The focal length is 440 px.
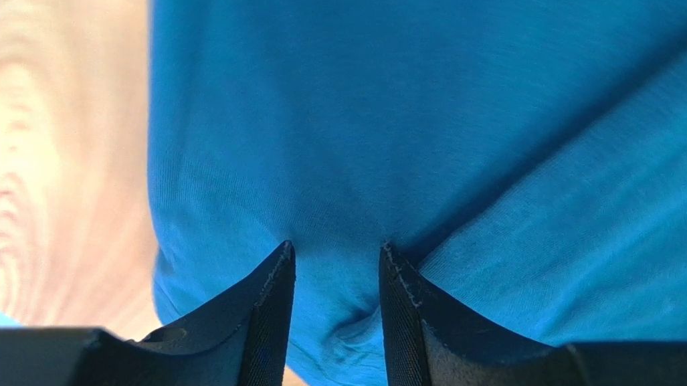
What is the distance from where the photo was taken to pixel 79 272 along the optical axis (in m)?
0.228

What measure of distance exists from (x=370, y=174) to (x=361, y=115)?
20 mm

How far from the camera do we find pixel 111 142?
157mm

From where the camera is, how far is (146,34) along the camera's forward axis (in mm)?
124

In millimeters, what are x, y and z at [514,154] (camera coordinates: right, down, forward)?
(45, -10, 116)

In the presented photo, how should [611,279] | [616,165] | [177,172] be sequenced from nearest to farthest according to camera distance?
[616,165] < [611,279] < [177,172]

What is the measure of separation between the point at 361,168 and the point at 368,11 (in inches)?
1.80

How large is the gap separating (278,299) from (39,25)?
114 millimetres

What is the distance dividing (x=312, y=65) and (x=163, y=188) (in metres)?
0.081

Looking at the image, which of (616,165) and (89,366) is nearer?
(89,366)

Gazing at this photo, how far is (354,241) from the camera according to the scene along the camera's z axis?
0.149 m

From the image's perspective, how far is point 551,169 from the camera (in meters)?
0.114

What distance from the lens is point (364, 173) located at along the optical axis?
0.132 meters

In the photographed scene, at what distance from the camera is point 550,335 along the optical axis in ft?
0.503

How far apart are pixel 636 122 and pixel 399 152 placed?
0.189 ft

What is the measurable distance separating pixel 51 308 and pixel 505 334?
29.3 centimetres

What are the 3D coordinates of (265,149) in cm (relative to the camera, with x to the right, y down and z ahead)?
(-2.4, -1.4, 13.7)

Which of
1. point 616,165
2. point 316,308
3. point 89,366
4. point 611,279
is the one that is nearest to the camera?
point 89,366

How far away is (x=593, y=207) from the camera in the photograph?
11.5 centimetres

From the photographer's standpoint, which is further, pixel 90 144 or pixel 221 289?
pixel 221 289

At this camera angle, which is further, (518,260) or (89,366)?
(518,260)

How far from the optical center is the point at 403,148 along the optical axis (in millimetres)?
124

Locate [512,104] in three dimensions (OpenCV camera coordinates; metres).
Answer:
(0.042, -0.022, 0.108)
